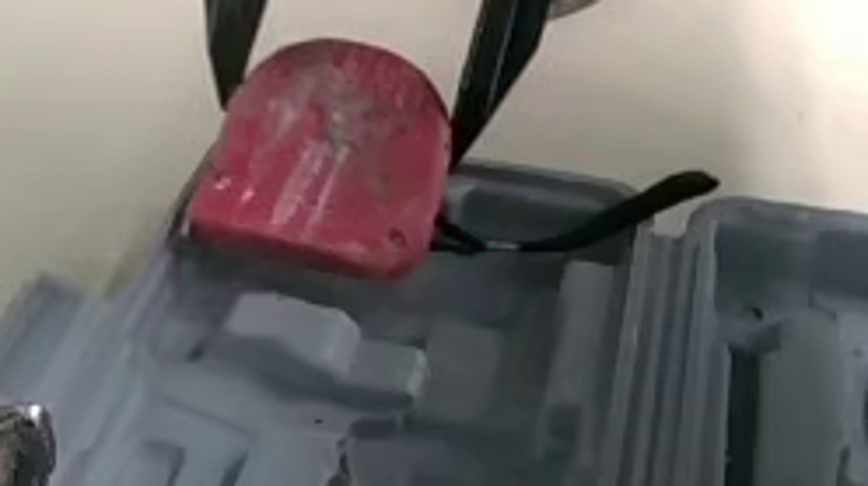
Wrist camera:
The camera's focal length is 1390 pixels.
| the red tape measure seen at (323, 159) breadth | 5.5 cm |
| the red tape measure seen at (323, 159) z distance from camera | 32.4 cm |
